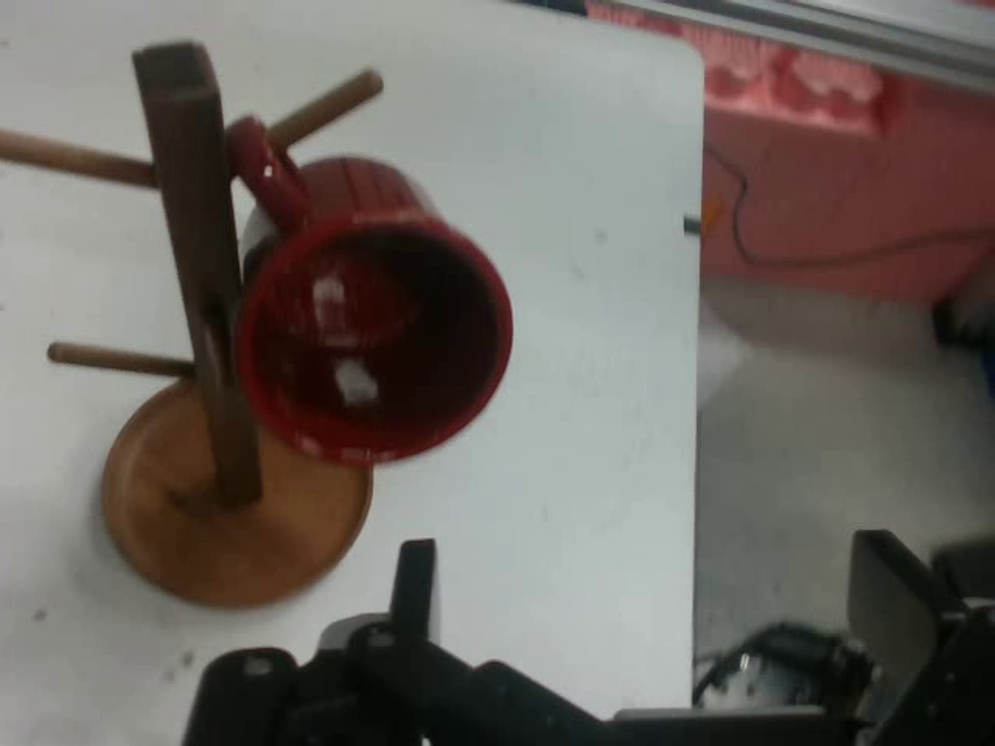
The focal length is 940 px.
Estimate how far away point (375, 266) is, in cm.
41.1
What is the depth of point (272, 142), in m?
0.33
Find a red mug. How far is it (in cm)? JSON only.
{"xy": [375, 330], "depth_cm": 42.3}
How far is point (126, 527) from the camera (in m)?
0.52
